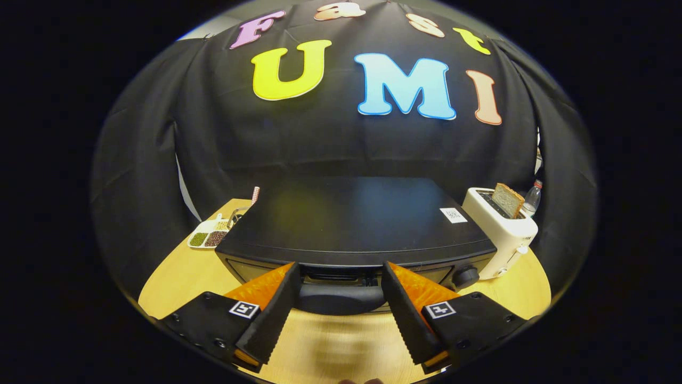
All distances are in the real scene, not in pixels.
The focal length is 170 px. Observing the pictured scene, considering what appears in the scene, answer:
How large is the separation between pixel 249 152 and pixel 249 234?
50.4cm

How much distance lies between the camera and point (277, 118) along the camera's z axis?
0.492m

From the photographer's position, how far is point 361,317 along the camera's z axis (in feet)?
0.690

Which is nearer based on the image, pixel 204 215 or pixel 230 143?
pixel 230 143

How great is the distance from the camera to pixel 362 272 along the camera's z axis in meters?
0.135

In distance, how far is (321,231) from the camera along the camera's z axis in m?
0.177

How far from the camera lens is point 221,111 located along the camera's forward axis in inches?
17.98

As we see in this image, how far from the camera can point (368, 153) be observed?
1.793ft

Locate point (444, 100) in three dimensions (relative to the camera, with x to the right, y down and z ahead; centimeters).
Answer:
(34.9, -38.2, 43.8)

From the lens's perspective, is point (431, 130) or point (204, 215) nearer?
point (431, 130)

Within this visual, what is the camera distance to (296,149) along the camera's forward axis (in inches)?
21.36

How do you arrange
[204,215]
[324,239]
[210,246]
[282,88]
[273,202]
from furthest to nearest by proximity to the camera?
[204,215] → [282,88] → [210,246] → [273,202] → [324,239]

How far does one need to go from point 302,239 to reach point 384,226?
0.089 metres

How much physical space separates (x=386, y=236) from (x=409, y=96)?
53.2 cm

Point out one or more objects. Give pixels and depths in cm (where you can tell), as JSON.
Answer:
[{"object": "black toaster oven", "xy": [351, 218], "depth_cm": 19.9}, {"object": "plastic bottle", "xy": [533, 197]}, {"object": "round knob", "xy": [466, 276], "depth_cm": 13.7}, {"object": "white toaster", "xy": [503, 232]}, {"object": "wooden table", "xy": [176, 277]}]

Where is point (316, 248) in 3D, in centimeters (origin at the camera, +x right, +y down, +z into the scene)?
(-2.7, 5.8, 15.3)

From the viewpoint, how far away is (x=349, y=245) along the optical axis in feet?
0.515

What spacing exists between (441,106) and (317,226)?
599mm
